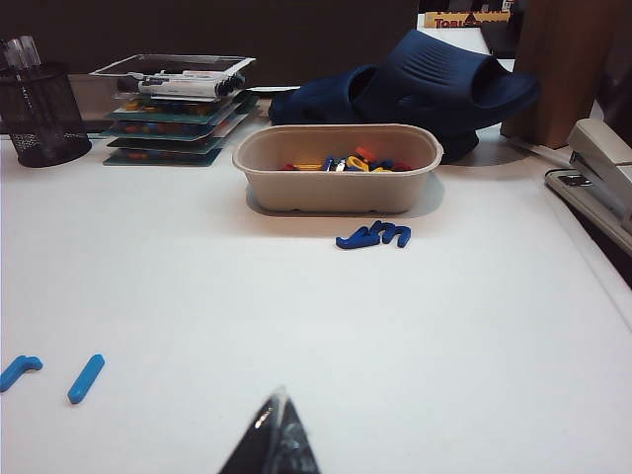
1. Give the 3D distance separating point 323,389 and point 201,293. Report lengths in centimeters.
12.5
2. Give the 3D distance separating point 437,20 and point 463,458. Report lengths in centimeters.
116.1
3. Give the 3D distance separating point 120,284 and point 611,322. Report lengths in centimeters.
34.5
4. Point 437,20 is it farther from camera than point 463,458?
Yes.
5. At what distance from the camera does point 201,293 appear, in centimeters?
33.1
